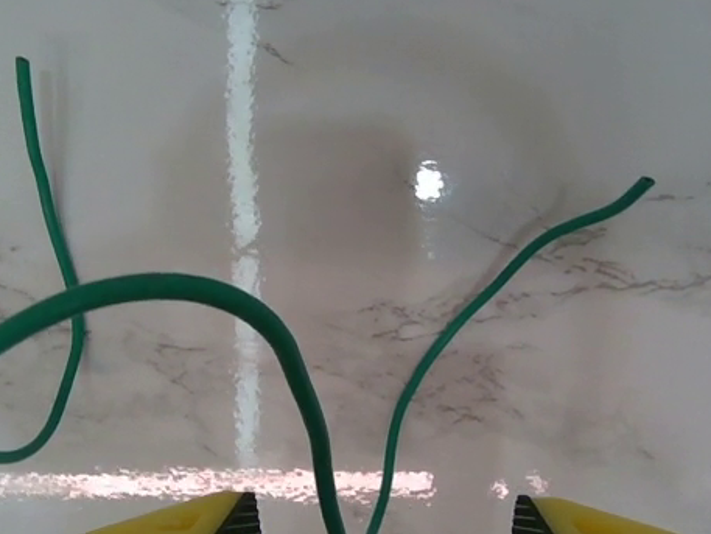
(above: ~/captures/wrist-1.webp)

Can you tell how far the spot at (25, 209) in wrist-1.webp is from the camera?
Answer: Approx. 173 millimetres
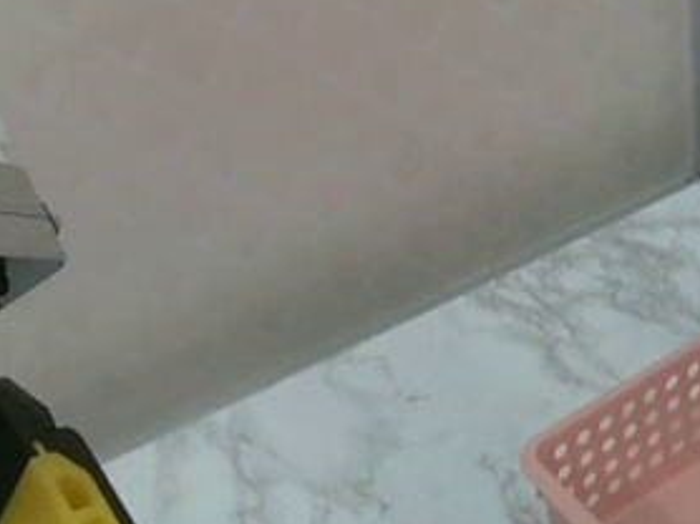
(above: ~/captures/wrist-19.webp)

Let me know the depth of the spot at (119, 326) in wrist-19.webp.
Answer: Approx. 710 millimetres
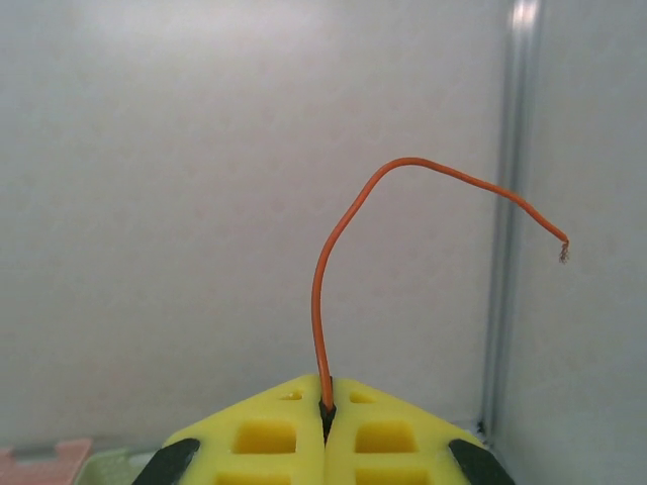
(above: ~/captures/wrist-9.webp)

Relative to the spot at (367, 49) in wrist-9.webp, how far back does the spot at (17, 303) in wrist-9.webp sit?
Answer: Approx. 126 millimetres
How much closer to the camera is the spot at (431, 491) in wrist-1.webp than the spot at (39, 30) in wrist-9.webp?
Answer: 360 millimetres
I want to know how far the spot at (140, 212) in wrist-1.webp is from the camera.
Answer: Approx. 173 millimetres
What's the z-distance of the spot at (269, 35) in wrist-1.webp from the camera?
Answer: Approx. 167 millimetres
